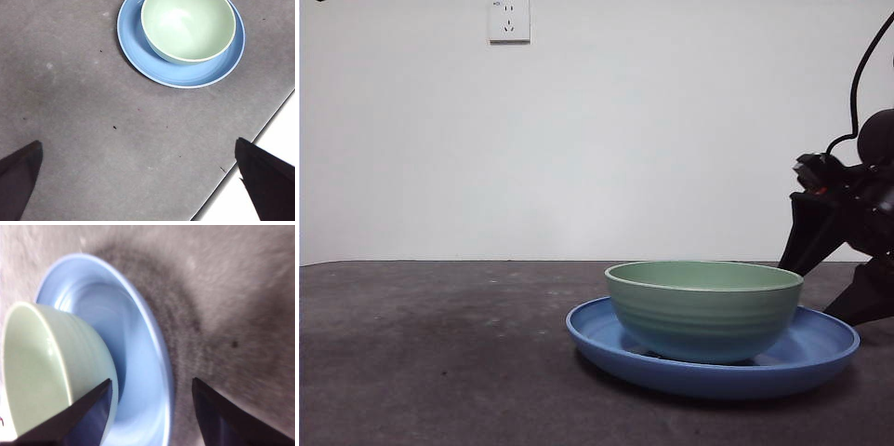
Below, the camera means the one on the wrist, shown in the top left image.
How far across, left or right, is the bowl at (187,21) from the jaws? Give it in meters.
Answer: Right: 0.077 meters.
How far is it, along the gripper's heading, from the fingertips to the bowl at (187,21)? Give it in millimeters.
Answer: 330 millimeters.
